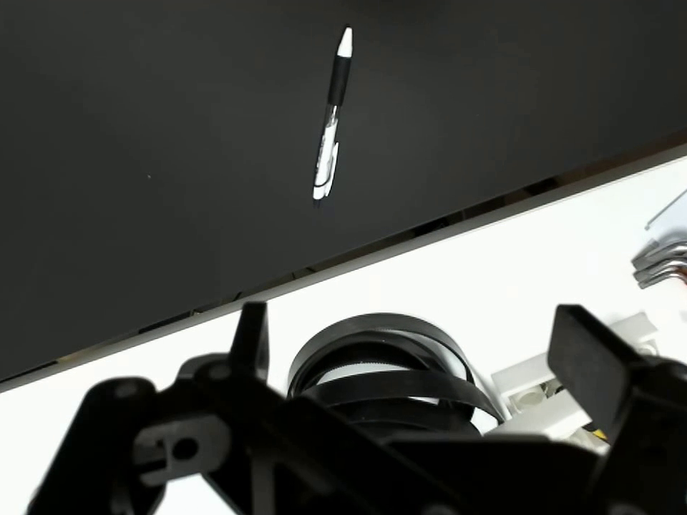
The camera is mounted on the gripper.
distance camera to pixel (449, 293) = 20.1 inches.
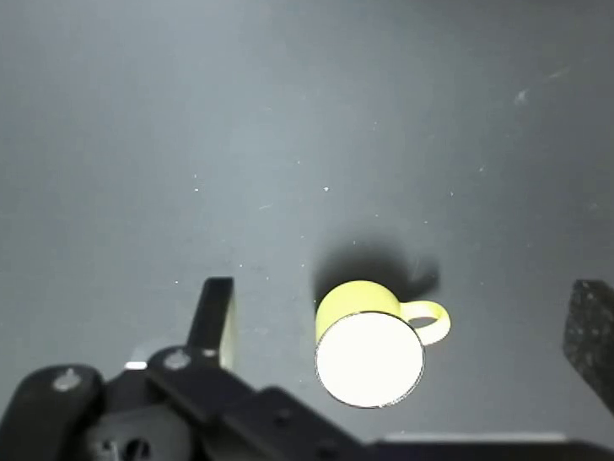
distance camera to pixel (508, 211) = 23.5 inches.
